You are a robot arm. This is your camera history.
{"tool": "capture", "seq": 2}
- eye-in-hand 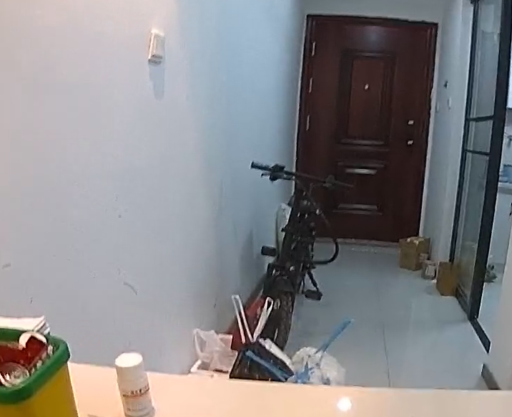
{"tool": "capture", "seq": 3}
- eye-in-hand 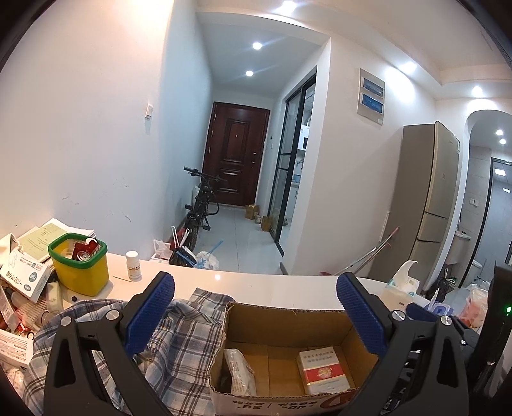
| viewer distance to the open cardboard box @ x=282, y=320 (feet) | 0.8 |
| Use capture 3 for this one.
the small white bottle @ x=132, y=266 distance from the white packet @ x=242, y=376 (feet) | 1.1 |
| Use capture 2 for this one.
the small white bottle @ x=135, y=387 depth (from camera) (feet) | 1.3 |
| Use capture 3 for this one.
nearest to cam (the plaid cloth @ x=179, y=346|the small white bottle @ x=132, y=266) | plaid cloth |
